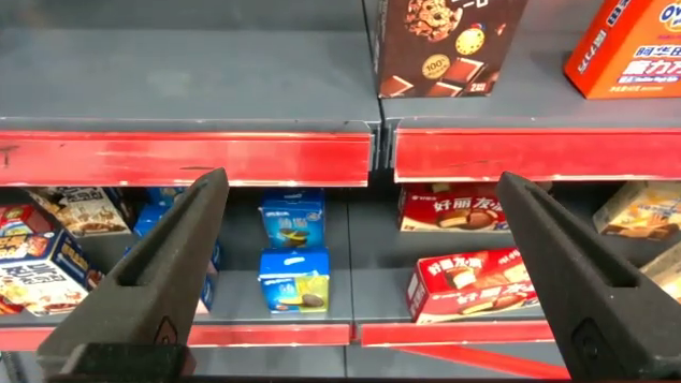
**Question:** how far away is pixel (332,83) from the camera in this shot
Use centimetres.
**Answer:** Approx. 28.9 cm

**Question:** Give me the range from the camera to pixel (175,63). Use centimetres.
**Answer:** Approx. 30.4 cm

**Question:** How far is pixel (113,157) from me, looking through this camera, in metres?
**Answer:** Approx. 0.257 m

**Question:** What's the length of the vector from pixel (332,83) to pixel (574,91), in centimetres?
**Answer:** Approx. 19.9 cm

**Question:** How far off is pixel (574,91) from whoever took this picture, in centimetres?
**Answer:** Approx. 28.6 cm

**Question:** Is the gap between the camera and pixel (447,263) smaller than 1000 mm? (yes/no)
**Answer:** Yes

